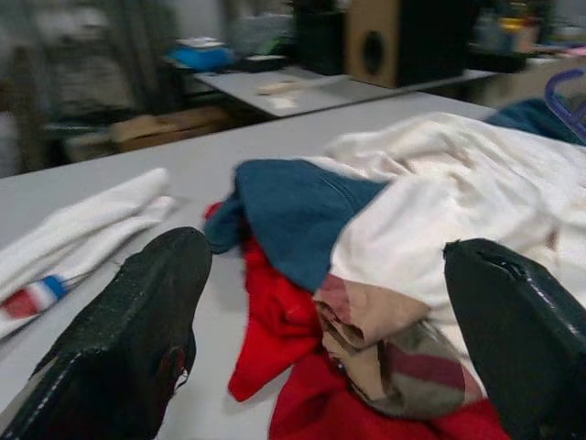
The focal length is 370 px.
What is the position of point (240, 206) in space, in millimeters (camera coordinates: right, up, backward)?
(-52, 13, -346)

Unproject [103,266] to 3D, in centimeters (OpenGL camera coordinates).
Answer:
(-19.6, -4.6, -37.8)

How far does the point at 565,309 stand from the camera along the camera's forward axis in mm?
64

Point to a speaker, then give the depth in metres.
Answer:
(375, 47), 0.968 metres

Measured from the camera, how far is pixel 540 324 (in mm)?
64

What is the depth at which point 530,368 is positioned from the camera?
0.219 feet

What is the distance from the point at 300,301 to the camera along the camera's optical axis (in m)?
0.28

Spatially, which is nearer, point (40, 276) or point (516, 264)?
point (516, 264)

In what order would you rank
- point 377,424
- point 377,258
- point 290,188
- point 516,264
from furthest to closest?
point 290,188
point 377,258
point 377,424
point 516,264

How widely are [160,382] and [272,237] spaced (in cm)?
23.9

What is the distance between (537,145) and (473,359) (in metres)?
0.41

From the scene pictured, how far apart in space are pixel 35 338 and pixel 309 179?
267 mm

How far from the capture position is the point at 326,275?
0.28 metres

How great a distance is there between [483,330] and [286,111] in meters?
0.82

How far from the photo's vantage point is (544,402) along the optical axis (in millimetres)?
64

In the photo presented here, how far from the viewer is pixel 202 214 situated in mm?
457

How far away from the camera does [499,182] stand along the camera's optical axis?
0.33 m
